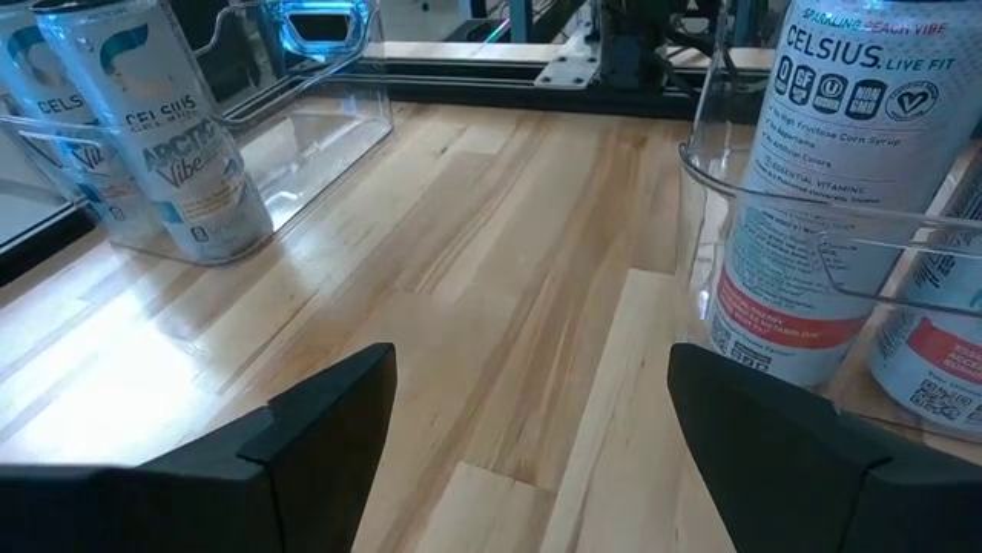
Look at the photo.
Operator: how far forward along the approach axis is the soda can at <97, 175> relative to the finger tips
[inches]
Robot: 9.3
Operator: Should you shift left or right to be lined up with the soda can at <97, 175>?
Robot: left
